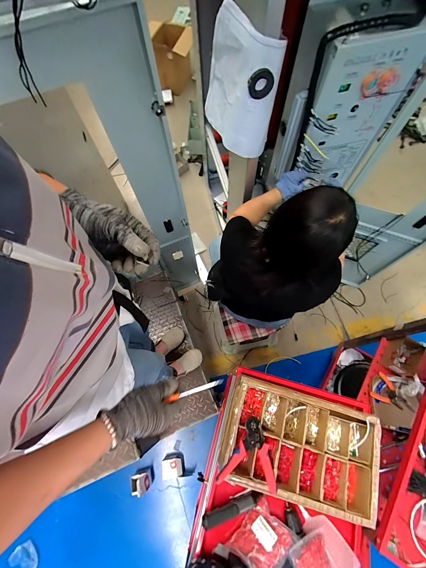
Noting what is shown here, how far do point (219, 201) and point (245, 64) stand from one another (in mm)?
1341

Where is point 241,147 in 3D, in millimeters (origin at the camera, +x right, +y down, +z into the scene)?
(91, -430, 780)

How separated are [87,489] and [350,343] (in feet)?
5.774

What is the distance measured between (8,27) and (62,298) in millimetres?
539

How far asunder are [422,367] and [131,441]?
4.067 ft

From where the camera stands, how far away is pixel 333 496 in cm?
63.4

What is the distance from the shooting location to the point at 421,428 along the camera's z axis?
69.9 cm

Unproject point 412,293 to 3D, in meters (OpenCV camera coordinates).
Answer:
(1.399, 0.069, 1.739)

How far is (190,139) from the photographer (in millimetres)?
1962

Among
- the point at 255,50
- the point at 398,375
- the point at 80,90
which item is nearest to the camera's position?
the point at 255,50

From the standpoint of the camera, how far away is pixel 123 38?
53.7 cm

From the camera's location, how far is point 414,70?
28.45 inches

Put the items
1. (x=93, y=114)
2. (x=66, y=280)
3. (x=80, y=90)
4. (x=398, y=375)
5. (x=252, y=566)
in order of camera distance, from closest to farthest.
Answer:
(x=66, y=280), (x=252, y=566), (x=398, y=375), (x=80, y=90), (x=93, y=114)

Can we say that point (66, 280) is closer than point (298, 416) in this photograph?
Yes

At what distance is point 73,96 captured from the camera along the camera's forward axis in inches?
51.77

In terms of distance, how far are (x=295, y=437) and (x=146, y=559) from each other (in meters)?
1.355

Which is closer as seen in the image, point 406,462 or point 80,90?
point 406,462

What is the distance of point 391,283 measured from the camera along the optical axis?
5.929 feet

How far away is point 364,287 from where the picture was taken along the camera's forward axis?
1857mm

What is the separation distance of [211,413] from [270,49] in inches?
50.20

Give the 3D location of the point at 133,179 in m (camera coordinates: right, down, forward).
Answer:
(-0.296, -0.389, 0.923)

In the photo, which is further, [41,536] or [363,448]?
[41,536]

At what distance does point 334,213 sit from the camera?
56.5 centimetres
